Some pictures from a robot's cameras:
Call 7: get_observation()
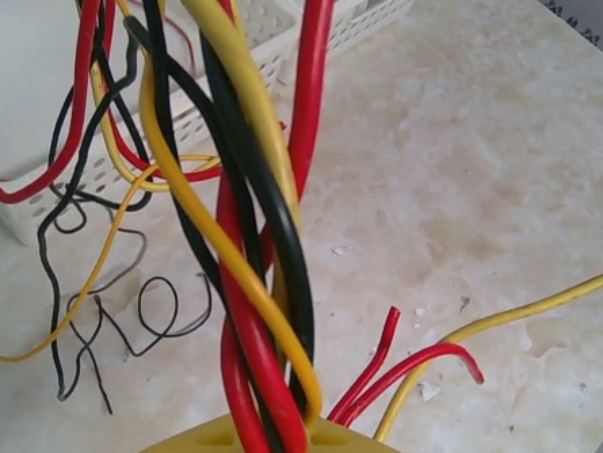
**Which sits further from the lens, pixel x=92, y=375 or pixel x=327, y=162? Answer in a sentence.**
Of pixel x=327, y=162 and pixel x=92, y=375, the one sitting further away is pixel x=327, y=162.

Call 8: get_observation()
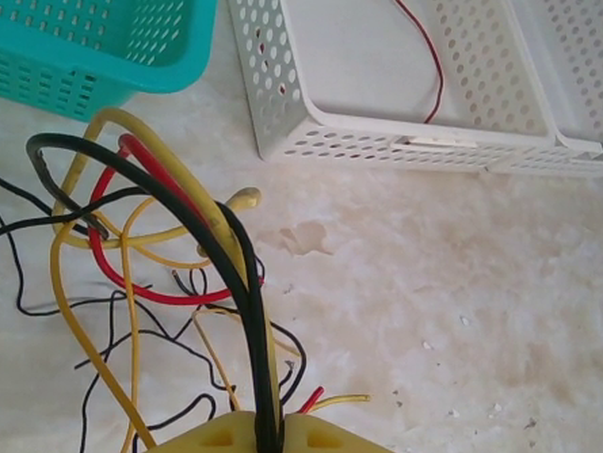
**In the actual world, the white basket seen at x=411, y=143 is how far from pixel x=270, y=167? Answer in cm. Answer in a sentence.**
distance from the white basket seen at x=411, y=143 to pixel x=270, y=167 is roughly 10.4 centimeters

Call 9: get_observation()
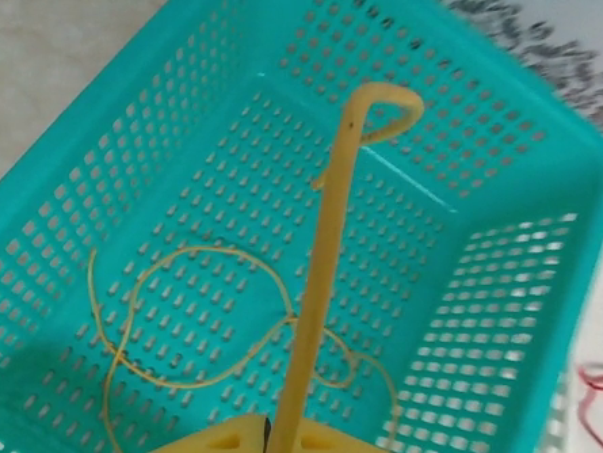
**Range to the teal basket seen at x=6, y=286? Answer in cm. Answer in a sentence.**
The z-distance from the camera to the teal basket seen at x=6, y=286 is 22.8 centimeters.

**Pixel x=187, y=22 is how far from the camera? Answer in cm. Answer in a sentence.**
The estimated depth of pixel x=187, y=22 from the camera is 26.2 centimeters.

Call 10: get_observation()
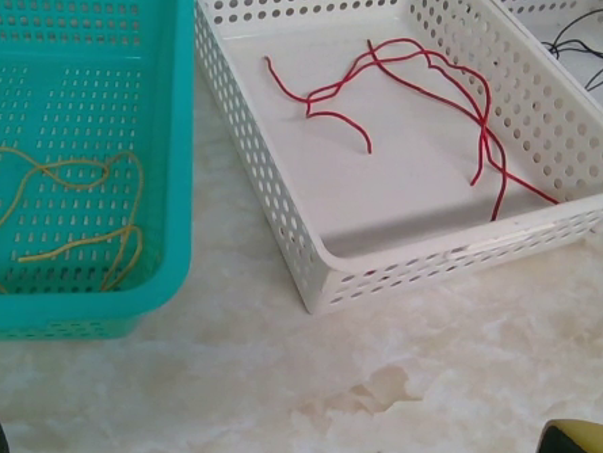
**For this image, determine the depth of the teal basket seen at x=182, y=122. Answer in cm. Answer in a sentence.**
From where the picture was taken, the teal basket seen at x=182, y=122 is about 30.5 centimeters away.

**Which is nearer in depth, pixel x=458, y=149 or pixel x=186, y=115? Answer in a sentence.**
Of pixel x=458, y=149 and pixel x=186, y=115, nearest the camera position is pixel x=186, y=115.

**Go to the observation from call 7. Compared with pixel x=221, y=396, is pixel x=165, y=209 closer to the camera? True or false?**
False

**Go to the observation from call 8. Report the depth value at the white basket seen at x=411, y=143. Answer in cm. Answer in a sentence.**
The z-distance from the camera to the white basket seen at x=411, y=143 is 39.2 centimeters.

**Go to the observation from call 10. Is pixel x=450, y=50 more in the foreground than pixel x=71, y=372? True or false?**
False

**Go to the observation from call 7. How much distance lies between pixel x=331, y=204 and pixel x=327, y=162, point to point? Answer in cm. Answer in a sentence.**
The segment joining pixel x=331, y=204 and pixel x=327, y=162 has a length of 4.2 centimeters.

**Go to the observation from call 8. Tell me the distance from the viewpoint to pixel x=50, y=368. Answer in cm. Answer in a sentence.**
The range from the camera to pixel x=50, y=368 is 27.7 centimeters.

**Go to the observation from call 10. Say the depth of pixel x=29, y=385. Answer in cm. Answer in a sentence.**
The distance from the camera to pixel x=29, y=385 is 30.4 centimeters.

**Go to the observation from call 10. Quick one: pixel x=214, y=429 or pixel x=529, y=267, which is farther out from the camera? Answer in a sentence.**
Out of pixel x=529, y=267 and pixel x=214, y=429, the one further from the camera is pixel x=529, y=267.

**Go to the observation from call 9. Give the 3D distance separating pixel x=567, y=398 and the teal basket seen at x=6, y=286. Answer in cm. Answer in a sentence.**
The distance of pixel x=567, y=398 from the teal basket seen at x=6, y=286 is about 37.3 centimeters.

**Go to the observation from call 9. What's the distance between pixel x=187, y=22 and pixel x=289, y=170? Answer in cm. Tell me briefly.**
Straight-line distance, pixel x=187, y=22 to pixel x=289, y=170: 13.2 centimeters.

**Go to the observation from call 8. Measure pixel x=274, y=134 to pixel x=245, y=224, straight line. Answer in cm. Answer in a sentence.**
A straight line from pixel x=274, y=134 to pixel x=245, y=224 would be 6.5 centimeters long.

